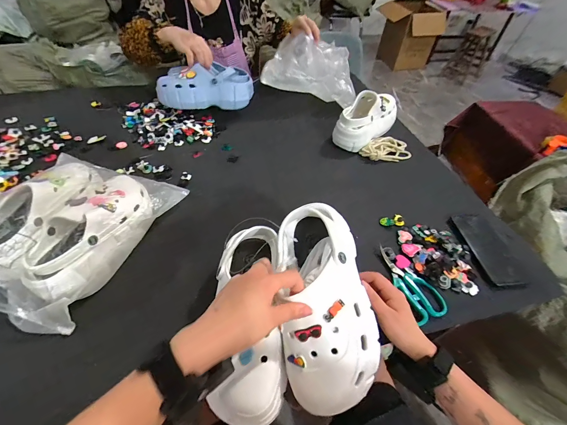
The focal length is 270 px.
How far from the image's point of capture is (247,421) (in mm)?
311

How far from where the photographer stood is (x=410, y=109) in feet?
8.310

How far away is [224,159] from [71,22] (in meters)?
2.300

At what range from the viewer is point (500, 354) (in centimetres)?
82.1

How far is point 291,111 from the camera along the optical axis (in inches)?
34.44

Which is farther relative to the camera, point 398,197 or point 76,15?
point 76,15

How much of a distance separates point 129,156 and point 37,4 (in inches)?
82.33

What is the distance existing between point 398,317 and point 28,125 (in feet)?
3.417

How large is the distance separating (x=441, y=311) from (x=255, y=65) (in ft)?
3.699

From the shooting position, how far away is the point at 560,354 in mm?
664

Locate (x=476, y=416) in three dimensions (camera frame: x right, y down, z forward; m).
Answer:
(0.241, 0.256, 0.340)

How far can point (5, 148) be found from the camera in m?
0.698

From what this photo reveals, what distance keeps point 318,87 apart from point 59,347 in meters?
0.889

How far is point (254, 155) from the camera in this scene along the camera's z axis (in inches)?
28.90

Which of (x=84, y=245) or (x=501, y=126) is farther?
(x=501, y=126)

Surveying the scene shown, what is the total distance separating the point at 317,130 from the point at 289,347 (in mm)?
694

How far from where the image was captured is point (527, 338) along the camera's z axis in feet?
2.441

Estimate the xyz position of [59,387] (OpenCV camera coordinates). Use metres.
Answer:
(-0.372, 0.290, 0.452)

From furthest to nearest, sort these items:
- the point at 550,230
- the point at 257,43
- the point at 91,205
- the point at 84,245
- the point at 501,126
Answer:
the point at 501,126 > the point at 257,43 > the point at 550,230 > the point at 91,205 > the point at 84,245

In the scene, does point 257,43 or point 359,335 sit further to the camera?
point 257,43

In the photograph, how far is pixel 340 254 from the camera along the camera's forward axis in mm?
358

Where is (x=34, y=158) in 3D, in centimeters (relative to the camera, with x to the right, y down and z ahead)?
(-62.8, -13.7, 68.7)

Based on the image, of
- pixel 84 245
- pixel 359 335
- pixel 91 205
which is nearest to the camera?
pixel 359 335
